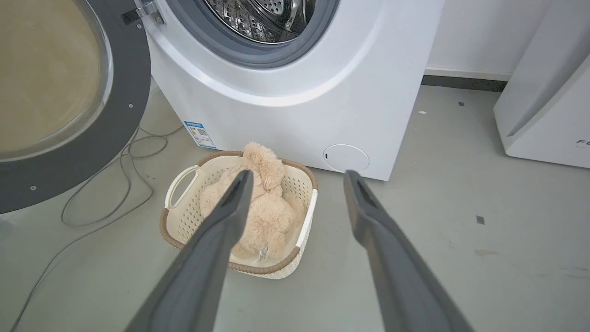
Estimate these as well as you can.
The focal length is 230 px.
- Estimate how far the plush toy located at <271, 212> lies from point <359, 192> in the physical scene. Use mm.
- It comes to 386 millimeters.
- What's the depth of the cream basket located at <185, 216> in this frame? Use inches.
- It's roughly 19.5 inches from the lens.
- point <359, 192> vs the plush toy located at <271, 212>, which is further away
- The farther one is the plush toy located at <271, 212>.
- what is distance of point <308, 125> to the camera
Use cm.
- That's 52.0 centimeters.
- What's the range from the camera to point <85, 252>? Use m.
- 0.595 meters or so.
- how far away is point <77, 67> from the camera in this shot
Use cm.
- It's 37.5 centimeters away.
